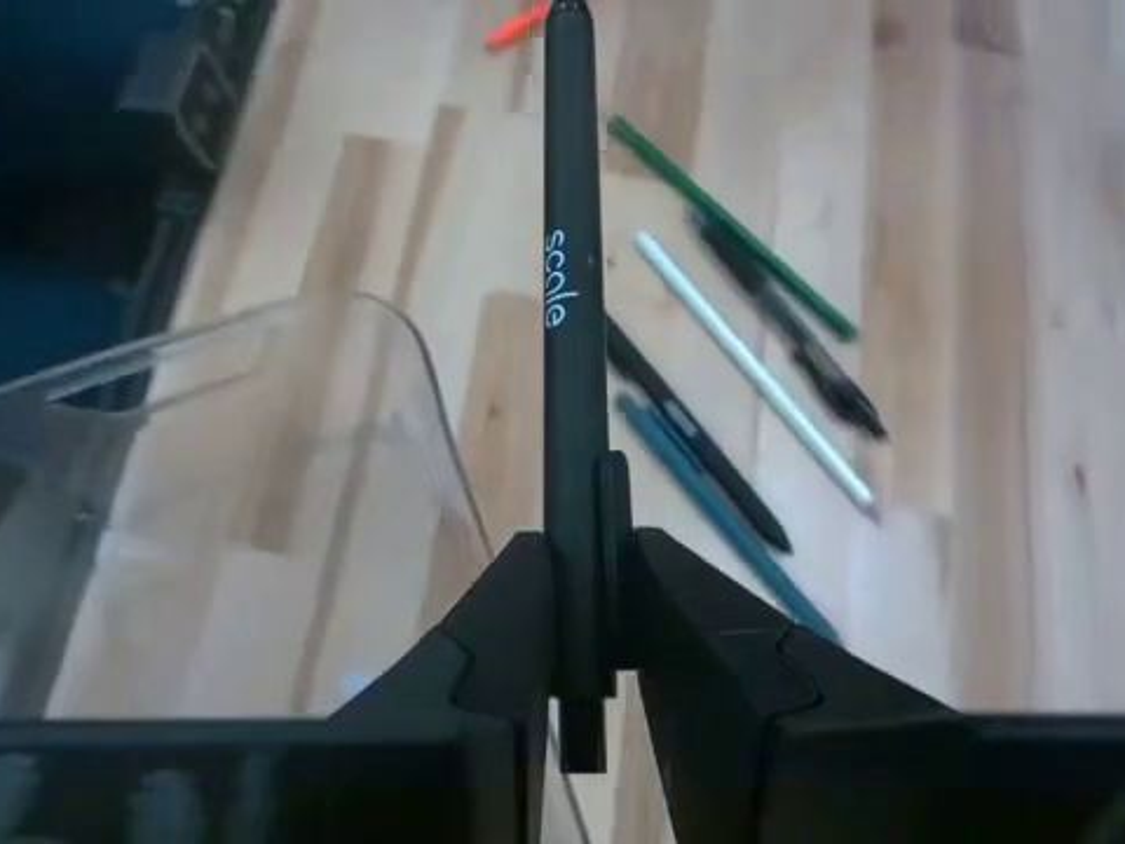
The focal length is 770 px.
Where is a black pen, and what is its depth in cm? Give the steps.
Pixel: (837, 390)
Edge pixels: (691, 210), (876, 437)
Apparent size = sqrt((876 - 691)^2 + (437 - 210)^2) = 293 px
Real size: about 13.8 cm
Distance from the camera = focal length * real size / apparent size = 770 * 13.8 / 293 = 36.3 cm
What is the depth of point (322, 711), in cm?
30.6
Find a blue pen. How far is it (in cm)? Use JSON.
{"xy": [645, 423], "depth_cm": 33.5}
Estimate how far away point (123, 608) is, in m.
0.316
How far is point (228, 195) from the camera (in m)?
0.375
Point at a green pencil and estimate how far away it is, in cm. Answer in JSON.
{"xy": [619, 127], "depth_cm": 38.5}
